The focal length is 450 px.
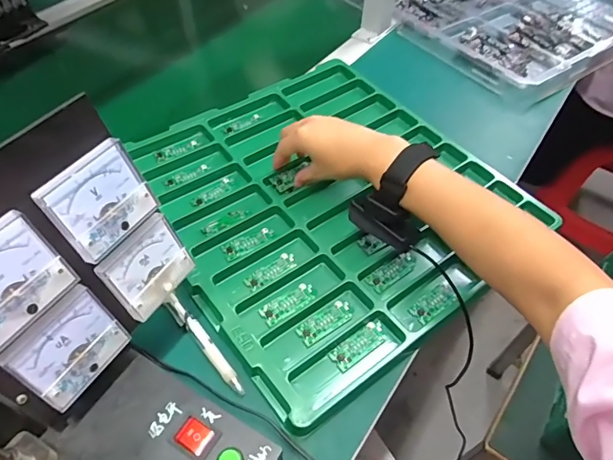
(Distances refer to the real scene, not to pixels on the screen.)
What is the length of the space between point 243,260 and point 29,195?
9.01 inches

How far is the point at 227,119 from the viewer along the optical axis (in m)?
0.613

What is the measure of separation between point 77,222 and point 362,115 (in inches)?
18.52

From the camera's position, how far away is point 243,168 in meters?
0.543

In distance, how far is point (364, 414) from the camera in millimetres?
380

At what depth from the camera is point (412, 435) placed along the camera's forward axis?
1045 millimetres

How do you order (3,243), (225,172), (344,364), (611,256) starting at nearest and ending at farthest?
(3,243), (344,364), (225,172), (611,256)

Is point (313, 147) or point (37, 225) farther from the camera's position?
point (313, 147)

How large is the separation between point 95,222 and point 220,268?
178mm

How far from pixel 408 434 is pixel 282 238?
78.0cm

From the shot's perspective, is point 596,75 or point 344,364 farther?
point 596,75

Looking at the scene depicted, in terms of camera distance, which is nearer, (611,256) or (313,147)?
(313,147)

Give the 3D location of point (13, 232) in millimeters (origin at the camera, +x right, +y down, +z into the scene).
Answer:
(-169, 2, 263)

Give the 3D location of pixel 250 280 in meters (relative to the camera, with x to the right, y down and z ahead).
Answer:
(-0.057, 0.052, 0.455)

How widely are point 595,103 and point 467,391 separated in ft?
2.503

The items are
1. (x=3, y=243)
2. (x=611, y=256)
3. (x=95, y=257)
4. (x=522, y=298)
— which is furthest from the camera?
(x=611, y=256)

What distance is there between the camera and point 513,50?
74.1 cm

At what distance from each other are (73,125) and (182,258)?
125 mm

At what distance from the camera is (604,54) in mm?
731

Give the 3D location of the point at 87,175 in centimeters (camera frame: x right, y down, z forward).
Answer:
(-14.1, -3.4, 29.5)

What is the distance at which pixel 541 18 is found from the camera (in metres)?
0.810

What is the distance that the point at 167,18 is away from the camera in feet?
4.500

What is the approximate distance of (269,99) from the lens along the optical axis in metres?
0.642
